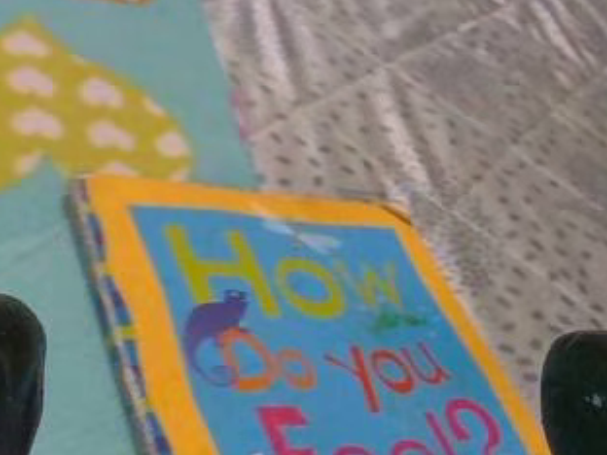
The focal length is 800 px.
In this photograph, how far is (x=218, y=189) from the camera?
1.104ft

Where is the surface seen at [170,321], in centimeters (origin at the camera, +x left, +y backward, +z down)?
(4.5, -26.5, 3.2)

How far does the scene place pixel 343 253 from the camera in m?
0.344

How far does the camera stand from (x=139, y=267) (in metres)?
0.278

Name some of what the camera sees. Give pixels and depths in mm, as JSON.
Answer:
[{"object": "book", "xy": [337, 419], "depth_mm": 267}]

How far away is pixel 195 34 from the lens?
43.5 centimetres

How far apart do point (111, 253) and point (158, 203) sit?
40mm

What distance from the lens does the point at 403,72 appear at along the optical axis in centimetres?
51.4

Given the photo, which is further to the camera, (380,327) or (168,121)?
(168,121)

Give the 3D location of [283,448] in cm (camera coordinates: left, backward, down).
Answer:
(0.6, -24.6, 7.0)

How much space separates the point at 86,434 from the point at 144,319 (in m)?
0.049

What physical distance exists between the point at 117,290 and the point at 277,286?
6.7 cm

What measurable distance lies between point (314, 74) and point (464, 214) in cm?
12.0

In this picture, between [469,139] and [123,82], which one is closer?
[123,82]

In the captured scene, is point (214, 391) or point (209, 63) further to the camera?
point (209, 63)

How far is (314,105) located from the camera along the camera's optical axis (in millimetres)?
440

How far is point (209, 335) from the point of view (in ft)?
0.882

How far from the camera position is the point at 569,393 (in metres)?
0.096
